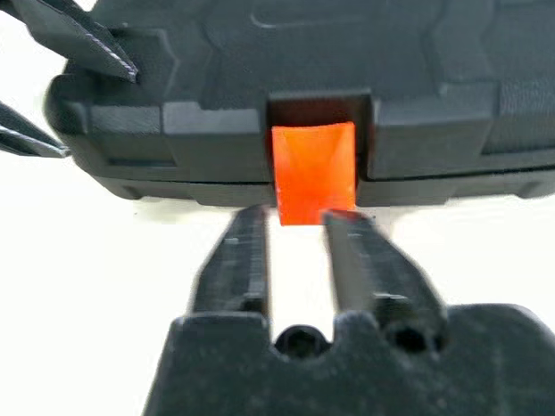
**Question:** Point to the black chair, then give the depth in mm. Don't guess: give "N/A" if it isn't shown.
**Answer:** N/A

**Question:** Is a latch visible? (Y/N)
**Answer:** Y

